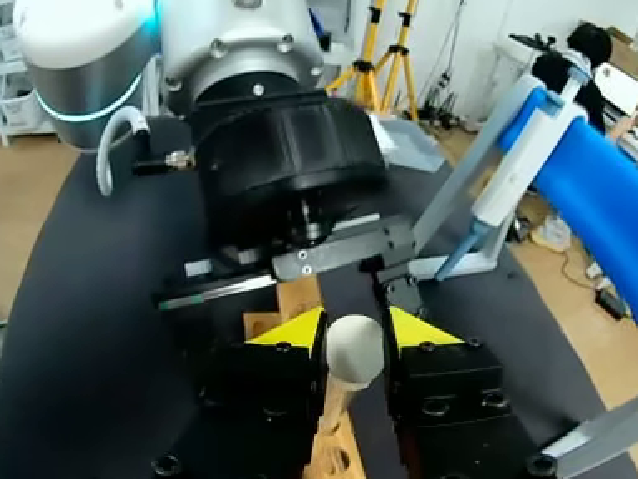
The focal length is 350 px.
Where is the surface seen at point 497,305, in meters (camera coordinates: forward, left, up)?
(0.410, -0.228, -0.093)

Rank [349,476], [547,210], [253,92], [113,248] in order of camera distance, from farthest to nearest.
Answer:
[547,210] > [113,248] > [349,476] > [253,92]

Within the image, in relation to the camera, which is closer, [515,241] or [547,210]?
[515,241]

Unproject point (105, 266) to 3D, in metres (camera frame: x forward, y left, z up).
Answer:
(0.376, 0.264, -0.043)

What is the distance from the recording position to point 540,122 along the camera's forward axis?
0.21 m

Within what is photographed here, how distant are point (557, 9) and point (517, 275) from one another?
9.788ft

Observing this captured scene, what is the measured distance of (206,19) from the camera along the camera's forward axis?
0.14m

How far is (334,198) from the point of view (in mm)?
116

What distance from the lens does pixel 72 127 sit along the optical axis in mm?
219

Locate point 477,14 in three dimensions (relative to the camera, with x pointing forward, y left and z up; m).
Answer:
(1.985, -1.146, 1.626)

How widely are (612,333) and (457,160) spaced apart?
148.3 cm

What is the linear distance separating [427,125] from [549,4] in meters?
1.57

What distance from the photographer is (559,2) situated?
1.90m

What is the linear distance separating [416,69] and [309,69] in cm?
249.3

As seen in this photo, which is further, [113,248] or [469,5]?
[469,5]

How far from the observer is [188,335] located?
343 mm

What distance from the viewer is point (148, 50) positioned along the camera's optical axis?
205 millimetres

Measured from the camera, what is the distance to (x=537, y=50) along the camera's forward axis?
5.396ft

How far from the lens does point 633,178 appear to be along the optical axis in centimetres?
16.2

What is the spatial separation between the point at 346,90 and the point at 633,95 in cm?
172.2

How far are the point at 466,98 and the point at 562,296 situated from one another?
184.4 centimetres

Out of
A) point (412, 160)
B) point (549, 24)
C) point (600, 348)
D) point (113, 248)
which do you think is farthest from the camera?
point (549, 24)

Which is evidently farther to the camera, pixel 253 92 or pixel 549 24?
pixel 549 24
